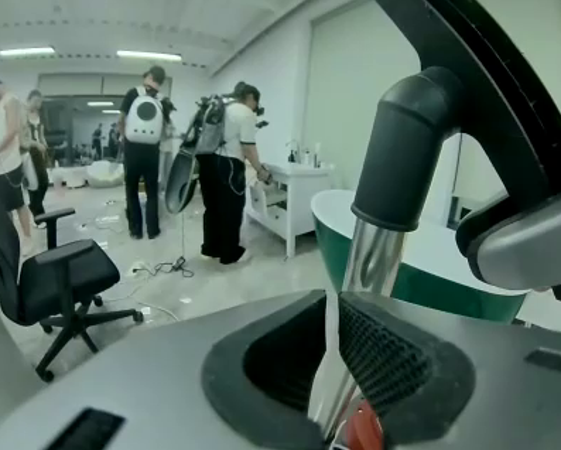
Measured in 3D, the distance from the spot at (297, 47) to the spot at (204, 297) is 2.67m.
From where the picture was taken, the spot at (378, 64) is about 1.39m away.
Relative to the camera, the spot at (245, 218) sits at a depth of 2.65m.
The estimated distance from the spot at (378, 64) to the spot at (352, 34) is 0.52m.
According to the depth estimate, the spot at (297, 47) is 2.00m from the camera.
